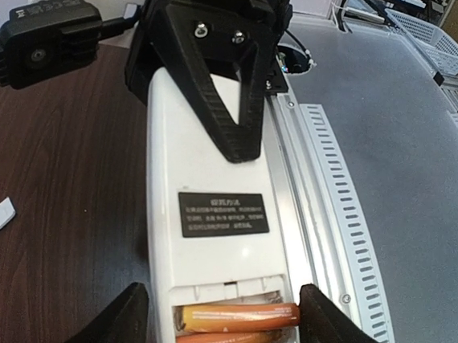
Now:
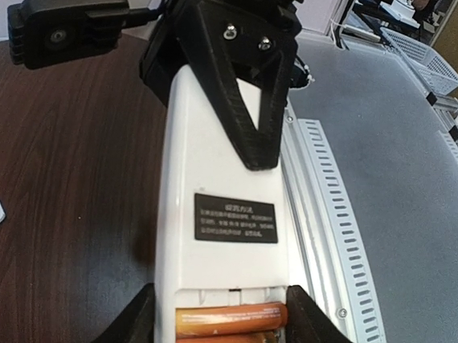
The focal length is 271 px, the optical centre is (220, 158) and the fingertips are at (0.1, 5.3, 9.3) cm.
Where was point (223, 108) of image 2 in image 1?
[200, 105]
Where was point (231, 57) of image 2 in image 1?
[203, 54]
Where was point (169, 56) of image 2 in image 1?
[147, 61]
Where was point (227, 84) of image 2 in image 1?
[201, 81]
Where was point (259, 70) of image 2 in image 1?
[237, 63]
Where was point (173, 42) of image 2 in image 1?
[149, 47]
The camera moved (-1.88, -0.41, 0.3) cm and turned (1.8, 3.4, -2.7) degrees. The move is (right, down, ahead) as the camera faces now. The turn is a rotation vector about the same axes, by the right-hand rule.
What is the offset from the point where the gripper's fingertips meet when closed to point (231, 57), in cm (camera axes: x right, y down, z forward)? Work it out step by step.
Match in image 1: (203, 54)
Lens distortion: small
Without the rotation = (203, 54) rotated by (-1.8, -3.4, 2.7) degrees = (192, 62)
Shift in x = 192 - 231 = -39 px
Pixels from centre = 192 - 220 = -28 px
Depth = (focal length · move right - pixels from centre · move ahead) / shift = (271 · (-1.88) - (-28) · 0.3) / (-39) = (-509.48 - (-8.4)) / (-39) = -501.08 / (-39) = 12.8 cm
Right of the camera ≈ 0.5 cm
Down from the camera ≈ -5.0 cm
From the fingertips = (right, down, depth) - fingertips = (0.5, -5.0, 12.8) - (0.1, 5.3, 9.3) = (0.4, -10.3, 3.5) cm
Is that point where the fingertips would close? no
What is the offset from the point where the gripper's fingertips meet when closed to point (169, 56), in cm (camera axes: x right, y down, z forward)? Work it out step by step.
Match in image 1: (147, 61)
Lens distortion: too large to triangulate
Depth ≈ 13.4 cm
Right of the camera ≈ -2.6 cm
Down from the camera ≈ -5.3 cm
From the fingertips = (right, down, depth) - fingertips = (-2.6, -5.3, 13.4) - (0.1, 5.3, 9.3) = (-2.7, -10.6, 4.1) cm
Is that point where the fingertips would close? no
